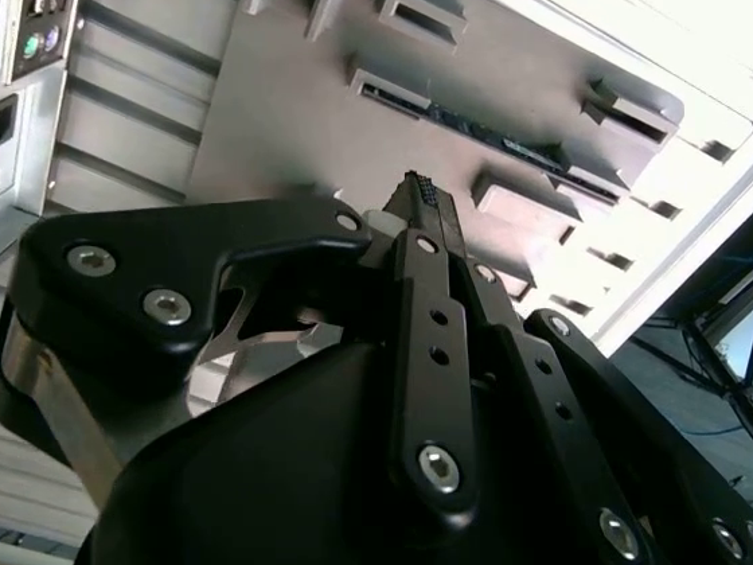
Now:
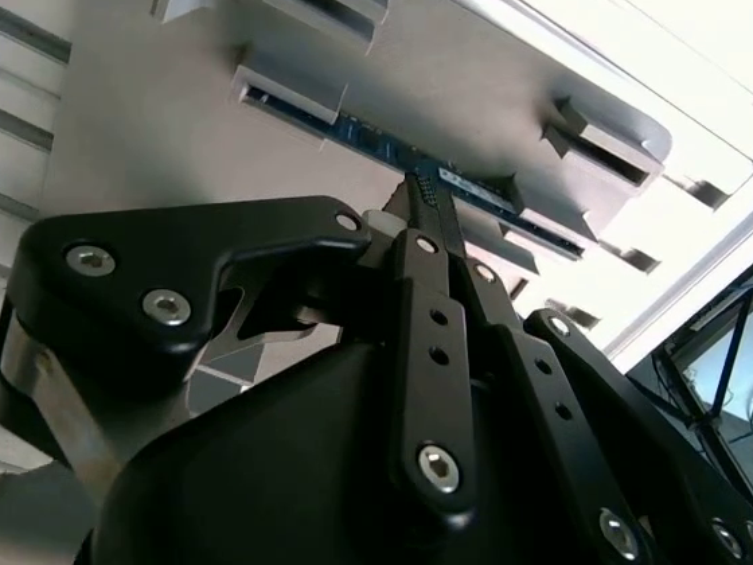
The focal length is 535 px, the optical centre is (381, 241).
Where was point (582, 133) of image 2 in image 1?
[614, 105]
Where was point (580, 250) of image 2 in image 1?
[616, 198]
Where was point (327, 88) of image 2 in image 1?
[416, 83]
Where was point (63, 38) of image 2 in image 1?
[215, 58]
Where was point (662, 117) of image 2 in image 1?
[675, 90]
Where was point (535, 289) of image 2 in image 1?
[579, 237]
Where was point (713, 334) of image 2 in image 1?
[742, 308]
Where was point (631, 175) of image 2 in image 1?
[653, 135]
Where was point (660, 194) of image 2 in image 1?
[678, 152]
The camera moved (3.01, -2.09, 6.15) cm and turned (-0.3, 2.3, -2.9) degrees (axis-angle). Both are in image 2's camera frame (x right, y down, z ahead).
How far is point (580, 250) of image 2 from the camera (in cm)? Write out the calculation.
In image 1: (616, 198)
Lens distortion: small
Corrected for the turn = (616, 198) rotated by (0.3, -2.3, 2.9) degrees = (593, 207)
Shift in y = 207 - 250 = -43 px
Pixels from centre = 207 - 241 = -34 px
Depth = (focal length × move down - pixels from centre × move ahead) / shift = (535 × (-2.09) - (-34) × 6.15) / (-43) = (-1118.15 - (-209.1)) / (-43) = -909.05 / (-43) = 21.1 cm
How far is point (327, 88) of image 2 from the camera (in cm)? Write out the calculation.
In image 1: (416, 83)
Lens distortion: small
Corrected for the turn = (416, 83) rotated by (0.3, -2.3, 2.9) degrees = (403, 82)
Shift in x = 403 - 327 = 76 px
Pixels from centre = 403 - 381 = 22 px
Depth = (focal length × move right - pixels from centre × move ahead) / shift = (535 × 3.01 - 22 × 6.15) / 76 = (1610.35 - 135.3) / 76 = 1475.05 / 76 = 19.4 cm
